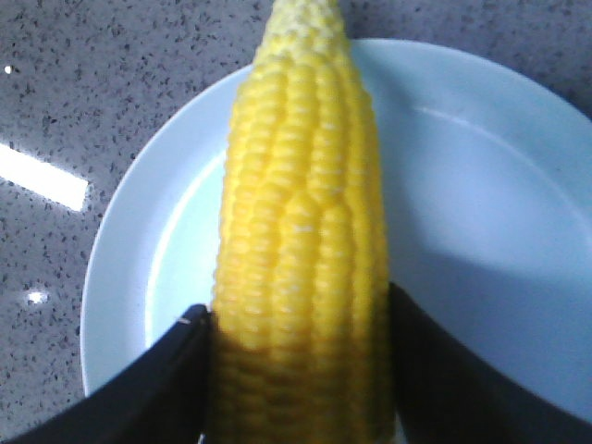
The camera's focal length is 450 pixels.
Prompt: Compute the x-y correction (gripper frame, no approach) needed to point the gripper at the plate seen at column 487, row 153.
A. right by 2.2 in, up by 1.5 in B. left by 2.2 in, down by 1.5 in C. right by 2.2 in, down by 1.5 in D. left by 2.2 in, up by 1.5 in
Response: A.

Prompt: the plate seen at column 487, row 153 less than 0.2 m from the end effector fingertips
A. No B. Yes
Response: B.

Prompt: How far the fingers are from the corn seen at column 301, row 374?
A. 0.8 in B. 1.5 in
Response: A.

